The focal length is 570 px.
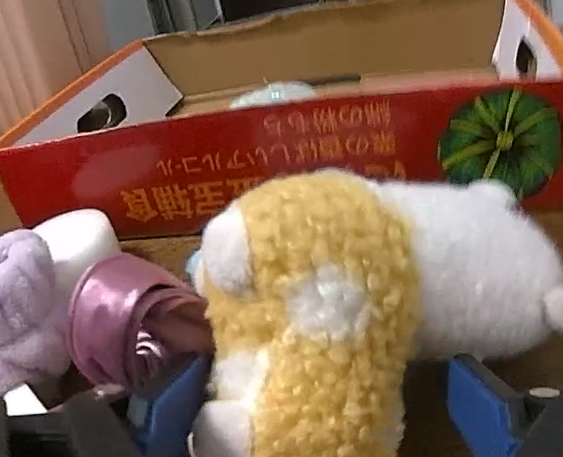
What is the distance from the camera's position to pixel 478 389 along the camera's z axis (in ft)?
0.35

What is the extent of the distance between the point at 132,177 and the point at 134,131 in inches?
1.10

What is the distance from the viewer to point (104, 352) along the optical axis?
152 millimetres

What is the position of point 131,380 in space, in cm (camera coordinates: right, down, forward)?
(-4.3, 4.3, 15.4)

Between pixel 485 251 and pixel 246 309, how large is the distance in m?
0.07

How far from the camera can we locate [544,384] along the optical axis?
0.17m

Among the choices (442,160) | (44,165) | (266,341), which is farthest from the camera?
(44,165)

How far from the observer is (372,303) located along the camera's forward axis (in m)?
0.14

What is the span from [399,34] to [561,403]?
40.0 cm

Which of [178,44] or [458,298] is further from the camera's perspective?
[178,44]

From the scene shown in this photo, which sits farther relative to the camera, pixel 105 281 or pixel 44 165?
pixel 44 165

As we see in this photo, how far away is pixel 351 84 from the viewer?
460 millimetres

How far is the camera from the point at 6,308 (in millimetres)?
204

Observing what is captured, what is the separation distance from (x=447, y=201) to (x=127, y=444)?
11.5 centimetres

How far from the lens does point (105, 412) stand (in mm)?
90

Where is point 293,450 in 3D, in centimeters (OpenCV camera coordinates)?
(0.2, 5.0, 12.3)

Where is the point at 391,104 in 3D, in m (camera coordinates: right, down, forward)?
(0.047, -0.054, 0.240)

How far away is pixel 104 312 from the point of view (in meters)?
0.15

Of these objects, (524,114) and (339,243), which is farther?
(524,114)

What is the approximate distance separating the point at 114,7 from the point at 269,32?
9.149ft

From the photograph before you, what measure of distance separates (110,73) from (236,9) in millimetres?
4507

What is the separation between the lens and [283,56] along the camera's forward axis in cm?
47.0

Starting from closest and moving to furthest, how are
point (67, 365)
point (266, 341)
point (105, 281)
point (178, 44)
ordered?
point (266, 341), point (105, 281), point (67, 365), point (178, 44)
